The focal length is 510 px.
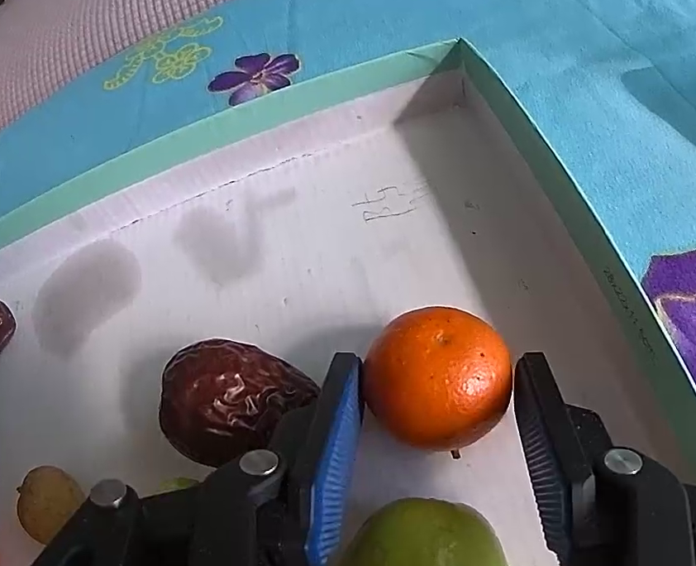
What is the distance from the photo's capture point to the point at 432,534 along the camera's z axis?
9.1cm

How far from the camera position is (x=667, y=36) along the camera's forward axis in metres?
0.181

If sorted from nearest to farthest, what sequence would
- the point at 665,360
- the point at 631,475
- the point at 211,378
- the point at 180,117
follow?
the point at 631,475
the point at 665,360
the point at 211,378
the point at 180,117

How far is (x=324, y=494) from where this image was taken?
0.260ft

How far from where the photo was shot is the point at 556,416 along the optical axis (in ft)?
0.286

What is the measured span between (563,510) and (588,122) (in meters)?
0.148

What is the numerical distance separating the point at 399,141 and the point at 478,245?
0.183ft

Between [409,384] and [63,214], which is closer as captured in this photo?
[409,384]

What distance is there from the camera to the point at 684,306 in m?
0.124

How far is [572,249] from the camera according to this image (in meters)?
0.134

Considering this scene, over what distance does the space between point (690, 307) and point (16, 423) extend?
0.800 feet

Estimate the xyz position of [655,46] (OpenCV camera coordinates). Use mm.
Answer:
(136, -107, 180)

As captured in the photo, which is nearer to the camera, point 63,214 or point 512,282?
point 512,282

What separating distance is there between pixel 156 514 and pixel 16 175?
264 mm

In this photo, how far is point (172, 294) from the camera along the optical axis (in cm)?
17.8

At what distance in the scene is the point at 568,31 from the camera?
0.198 metres

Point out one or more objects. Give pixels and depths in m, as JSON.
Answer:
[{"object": "round orange tangerine", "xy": [438, 376], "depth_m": 0.109}, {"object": "shallow mint-rimmed tray", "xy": [570, 199], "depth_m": 0.129}]

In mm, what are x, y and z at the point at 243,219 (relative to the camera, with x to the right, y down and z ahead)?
(-39, -23, 186)
